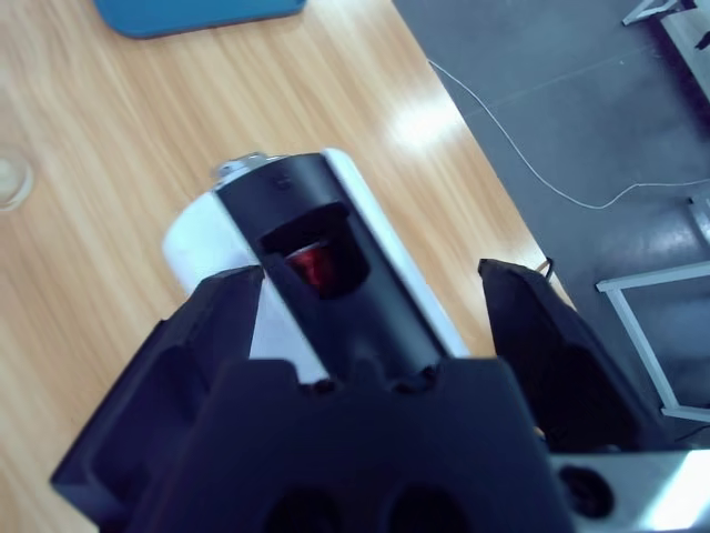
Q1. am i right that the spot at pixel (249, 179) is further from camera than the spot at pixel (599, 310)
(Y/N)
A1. N.

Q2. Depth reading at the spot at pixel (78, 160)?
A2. 29.3 centimetres.

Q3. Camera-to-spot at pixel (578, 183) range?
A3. 170.3 centimetres.

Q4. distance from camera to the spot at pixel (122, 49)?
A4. 32.4 centimetres.

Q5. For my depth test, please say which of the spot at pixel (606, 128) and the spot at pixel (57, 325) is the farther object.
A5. The spot at pixel (606, 128).

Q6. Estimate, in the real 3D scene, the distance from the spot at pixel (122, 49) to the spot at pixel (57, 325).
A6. 27.8 centimetres.

